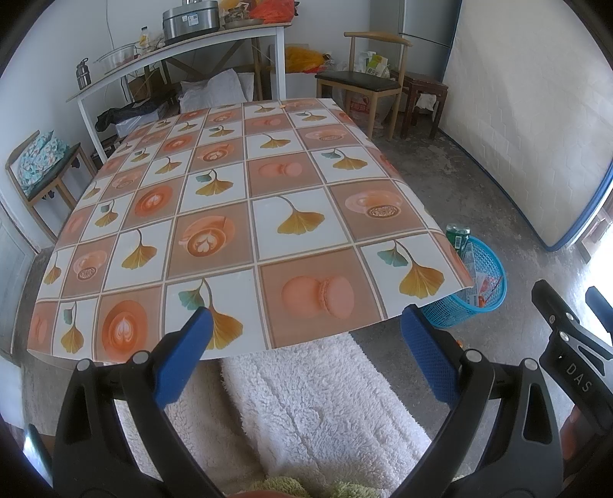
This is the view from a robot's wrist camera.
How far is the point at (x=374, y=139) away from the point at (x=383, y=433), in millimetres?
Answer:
About 1533 millimetres apart.
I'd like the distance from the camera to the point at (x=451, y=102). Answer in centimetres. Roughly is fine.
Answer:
132 centimetres or so.
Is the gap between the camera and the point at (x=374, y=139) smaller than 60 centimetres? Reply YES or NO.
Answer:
NO
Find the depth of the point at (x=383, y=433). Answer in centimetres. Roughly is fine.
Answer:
Roughly 13 centimetres from the viewpoint.
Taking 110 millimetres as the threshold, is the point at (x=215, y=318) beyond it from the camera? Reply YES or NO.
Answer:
YES
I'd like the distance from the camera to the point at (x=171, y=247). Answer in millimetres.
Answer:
It's roughly 236 millimetres from the lens.
